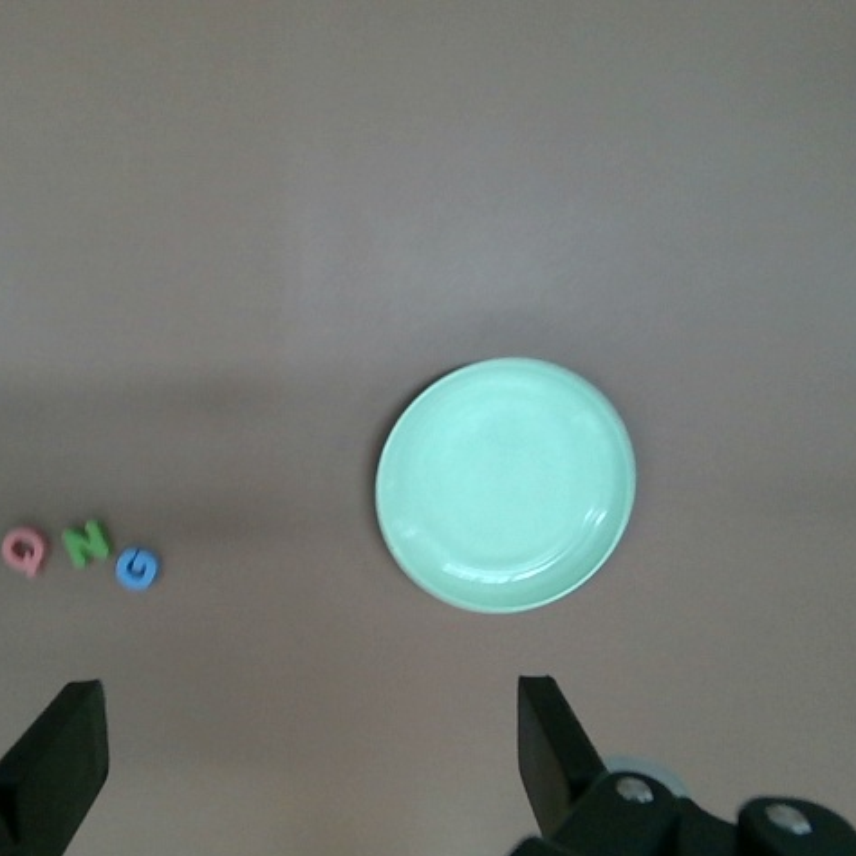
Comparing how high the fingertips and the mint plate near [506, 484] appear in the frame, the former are lower.
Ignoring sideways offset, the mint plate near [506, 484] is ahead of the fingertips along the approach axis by 0.39 m.
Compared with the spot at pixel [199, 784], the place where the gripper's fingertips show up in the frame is higher.
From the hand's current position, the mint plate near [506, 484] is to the right.
